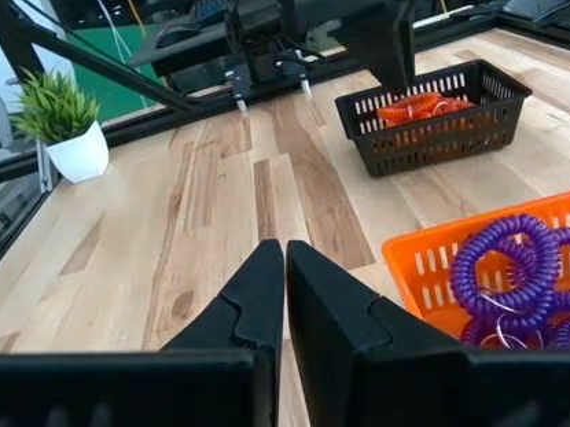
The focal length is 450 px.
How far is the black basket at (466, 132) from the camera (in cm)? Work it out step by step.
Real span ≈ 15.0 cm
Edges: (353, 140), (531, 92)
Apparent span = √((531 - 353)² + (140 - 92)²) = 184 px
Distance = focal length × real span / apparent span = 450 × 15.0 / 184 = 36.7 cm
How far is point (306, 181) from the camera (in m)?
0.466
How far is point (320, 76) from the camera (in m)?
0.733
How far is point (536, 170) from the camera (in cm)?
36.5
